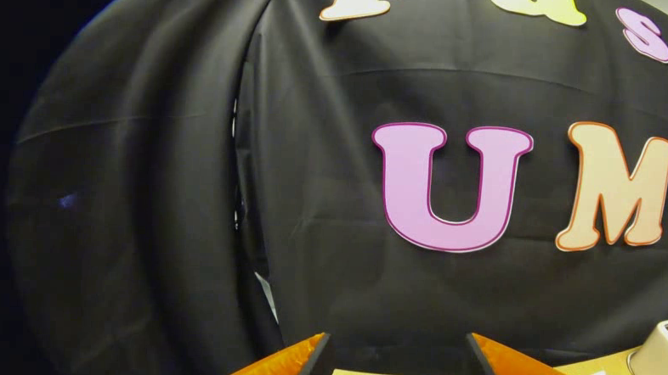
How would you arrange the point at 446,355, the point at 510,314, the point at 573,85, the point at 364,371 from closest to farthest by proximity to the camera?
the point at 573,85
the point at 510,314
the point at 446,355
the point at 364,371

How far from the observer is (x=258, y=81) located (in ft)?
1.726

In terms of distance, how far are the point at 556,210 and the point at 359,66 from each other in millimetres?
507

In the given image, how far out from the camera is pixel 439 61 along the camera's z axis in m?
0.444

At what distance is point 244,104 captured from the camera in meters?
0.534

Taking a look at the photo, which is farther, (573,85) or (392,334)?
(392,334)

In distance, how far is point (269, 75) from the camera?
529mm

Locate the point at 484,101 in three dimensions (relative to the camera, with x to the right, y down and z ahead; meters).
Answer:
(0.256, -0.189, 0.415)

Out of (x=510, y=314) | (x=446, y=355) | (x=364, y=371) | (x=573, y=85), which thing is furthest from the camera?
(x=364, y=371)

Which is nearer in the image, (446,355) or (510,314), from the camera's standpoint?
(510,314)

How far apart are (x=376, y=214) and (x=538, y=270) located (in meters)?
0.351

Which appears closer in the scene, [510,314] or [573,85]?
[573,85]

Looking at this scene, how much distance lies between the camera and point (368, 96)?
20.47 inches

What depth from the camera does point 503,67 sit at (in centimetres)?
38.9

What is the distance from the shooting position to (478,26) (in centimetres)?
39.8

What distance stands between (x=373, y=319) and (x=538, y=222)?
0.412 meters

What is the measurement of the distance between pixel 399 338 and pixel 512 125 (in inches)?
21.82

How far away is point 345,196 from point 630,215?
0.595m

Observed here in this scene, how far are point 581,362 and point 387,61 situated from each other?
88.9 cm

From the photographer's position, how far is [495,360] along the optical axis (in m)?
0.081

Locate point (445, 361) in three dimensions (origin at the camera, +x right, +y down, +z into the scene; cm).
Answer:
(23.8, 46.1, 46.8)

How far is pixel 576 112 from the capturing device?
0.334m

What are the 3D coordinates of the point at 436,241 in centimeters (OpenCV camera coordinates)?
(19.3, 11.5, 47.8)
